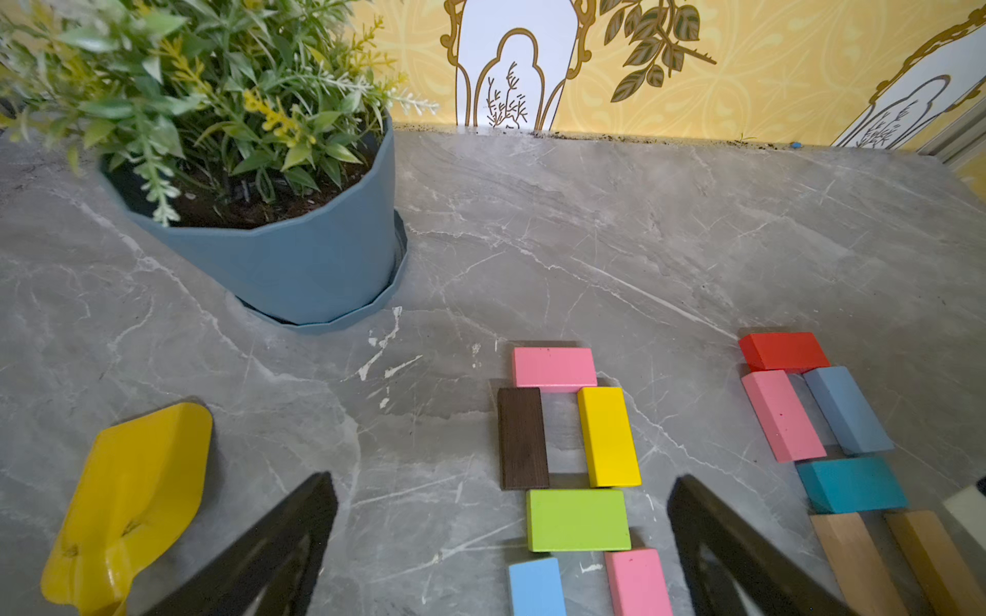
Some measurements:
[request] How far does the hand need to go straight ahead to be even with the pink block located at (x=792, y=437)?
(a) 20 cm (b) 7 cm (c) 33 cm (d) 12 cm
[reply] (d) 12 cm
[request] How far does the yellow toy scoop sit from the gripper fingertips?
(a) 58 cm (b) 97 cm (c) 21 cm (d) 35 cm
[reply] (c) 21 cm
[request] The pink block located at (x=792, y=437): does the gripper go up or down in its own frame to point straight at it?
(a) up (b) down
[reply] (b) down
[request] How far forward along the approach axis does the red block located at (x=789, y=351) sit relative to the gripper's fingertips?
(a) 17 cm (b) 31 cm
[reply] (a) 17 cm
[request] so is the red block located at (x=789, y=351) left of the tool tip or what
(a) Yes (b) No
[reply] (b) No
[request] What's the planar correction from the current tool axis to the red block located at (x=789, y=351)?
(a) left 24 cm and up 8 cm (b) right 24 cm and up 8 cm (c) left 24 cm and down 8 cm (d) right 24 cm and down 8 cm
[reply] (d) right 24 cm and down 8 cm
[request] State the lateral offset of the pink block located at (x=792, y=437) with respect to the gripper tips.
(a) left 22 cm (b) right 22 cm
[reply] (b) right 22 cm
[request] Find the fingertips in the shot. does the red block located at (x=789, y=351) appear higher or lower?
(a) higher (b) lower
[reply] (a) higher
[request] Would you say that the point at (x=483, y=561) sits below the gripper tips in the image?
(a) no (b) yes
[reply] (b) yes
